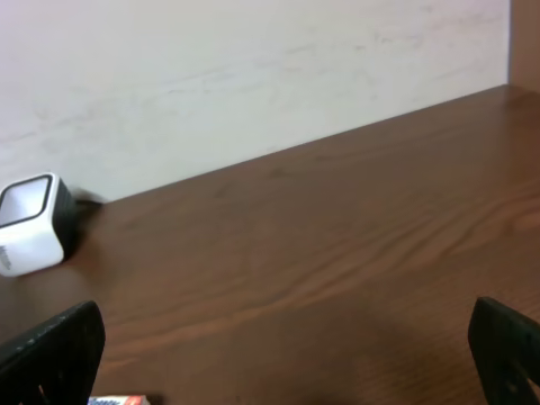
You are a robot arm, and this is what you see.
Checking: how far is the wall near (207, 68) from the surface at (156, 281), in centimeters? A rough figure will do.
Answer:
31
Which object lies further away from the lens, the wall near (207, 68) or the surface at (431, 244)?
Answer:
wall near (207, 68)
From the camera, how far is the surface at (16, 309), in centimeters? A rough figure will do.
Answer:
41
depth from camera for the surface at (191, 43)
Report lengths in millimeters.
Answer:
514
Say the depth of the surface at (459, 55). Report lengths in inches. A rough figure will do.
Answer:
23
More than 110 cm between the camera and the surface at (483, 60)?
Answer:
No
